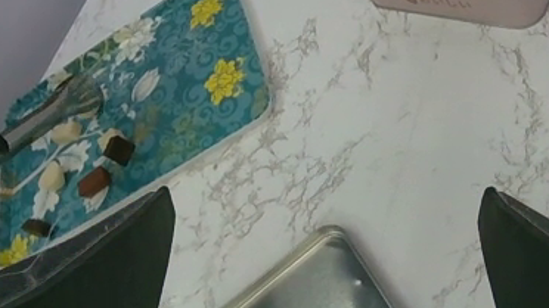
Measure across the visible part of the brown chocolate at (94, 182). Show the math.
Physical size ~ 4.0 cm
Opposite edges: (79, 194), (108, 172)
Apparent size = sqrt((108 - 79)**2 + (194 - 172)**2) = 36 px
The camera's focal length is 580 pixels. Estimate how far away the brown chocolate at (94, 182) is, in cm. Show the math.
Distance = focal length * physical size / apparent size = 580 * 4.0 / 36 = 64.4 cm
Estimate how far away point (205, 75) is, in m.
0.66
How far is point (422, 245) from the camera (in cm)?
45.0
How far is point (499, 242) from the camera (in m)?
0.13
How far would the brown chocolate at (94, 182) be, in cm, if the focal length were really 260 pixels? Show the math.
Distance = focal length * physical size / apparent size = 260 * 4.0 / 36 = 28.9 cm
